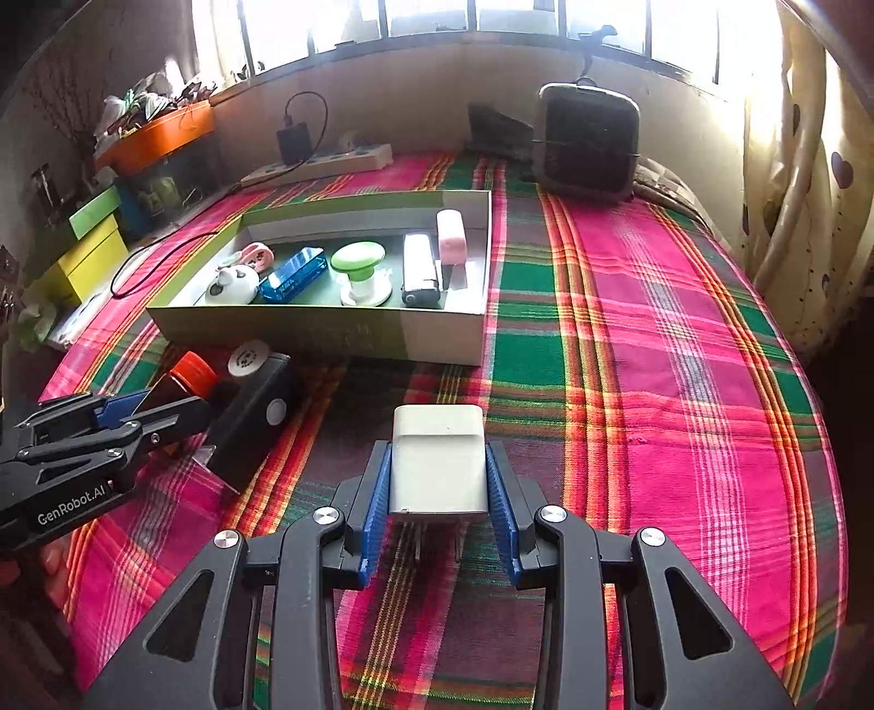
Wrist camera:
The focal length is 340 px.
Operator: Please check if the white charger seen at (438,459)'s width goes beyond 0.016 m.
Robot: Yes.
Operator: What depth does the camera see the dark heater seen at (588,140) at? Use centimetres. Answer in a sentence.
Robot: From the viewpoint of this photo, the dark heater seen at (588,140) is 26.3 cm away.
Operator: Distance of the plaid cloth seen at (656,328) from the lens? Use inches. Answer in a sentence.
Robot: The plaid cloth seen at (656,328) has a depth from the camera of 7.1 in.
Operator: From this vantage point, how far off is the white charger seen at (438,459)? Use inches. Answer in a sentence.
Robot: The white charger seen at (438,459) appears at a camera distance of 4.3 in.
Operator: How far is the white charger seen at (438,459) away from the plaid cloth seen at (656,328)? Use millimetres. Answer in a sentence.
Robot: A string stretched from the white charger seen at (438,459) to the plaid cloth seen at (656,328) would measure 165 mm.
